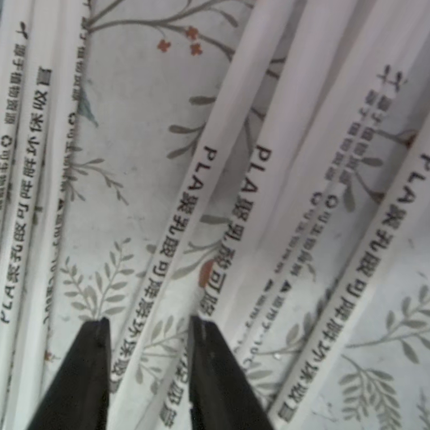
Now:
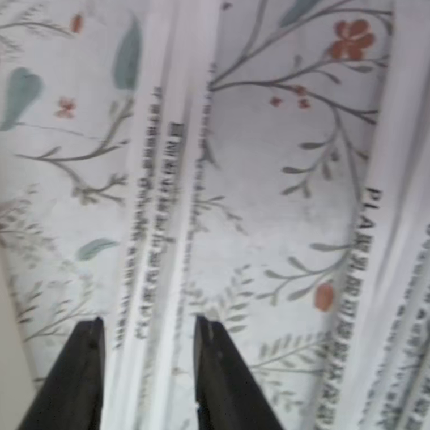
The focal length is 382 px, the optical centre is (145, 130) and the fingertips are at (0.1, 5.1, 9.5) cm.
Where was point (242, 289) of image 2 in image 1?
[121, 266]
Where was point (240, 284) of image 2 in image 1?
[119, 260]
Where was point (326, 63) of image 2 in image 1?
out of view
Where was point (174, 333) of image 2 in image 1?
[43, 315]
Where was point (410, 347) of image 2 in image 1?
[295, 330]
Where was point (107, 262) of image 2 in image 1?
out of view
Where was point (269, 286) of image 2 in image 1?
[150, 262]
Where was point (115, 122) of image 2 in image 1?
out of view
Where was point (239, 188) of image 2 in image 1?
[121, 150]
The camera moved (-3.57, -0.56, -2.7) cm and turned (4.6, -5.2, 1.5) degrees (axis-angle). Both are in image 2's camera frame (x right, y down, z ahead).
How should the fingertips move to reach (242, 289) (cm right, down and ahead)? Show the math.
Match in image 1: (121, 266)
Lens distortion: small
With the camera's turn undone = (121, 266) rotated by (-4.6, 5.2, -1.5) degrees = (160, 302)
Disparity in x = 160 - 242 = -82 px
Pixels from centre = 160 - 145 = 15 px
Depth = (focal length * move right - pixels from centre * move ahead) / disparity = (382 * (-3.57) - 15 * (-2.7)) / (-82) = (-1363.74 - (-40.5)) / (-82) = -1323.24 / (-82) = 16.1 cm
Right of the camera: about 4.1 cm
Down from the camera: about 6.3 cm
Offset = (right, down, depth) - fingertips = (4.1, 6.3, 16.1) - (0.1, 5.1, 9.5) = (4.0, 1.2, 6.6) cm
Between the fingers? no
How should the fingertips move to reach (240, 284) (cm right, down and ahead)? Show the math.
Match in image 1: (119, 260)
Lens distortion: small
With the camera's turn undone = (119, 260) rotated by (-4.6, 5.2, -1.5) degrees = (157, 295)
Disparity in x = 157 - 240 = -83 px
Pixels from centre = 157 - 145 = 12 px
Depth = (focal length * move right - pixels from centre * move ahead) / disparity = (382 * (-3.57) - 12 * (-2.7)) / (-83) = (-1363.74 - (-32.4)) / (-83) = -1331.34 / (-83) = 16.0 cm
Right of the camera: about 4.0 cm
Down from the camera: about 6.0 cm
Offset = (right, down, depth) - fingertips = (4.0, 6.0, 16.0) - (0.1, 5.1, 9.5) = (3.9, 0.9, 6.5) cm
Between the fingers? no
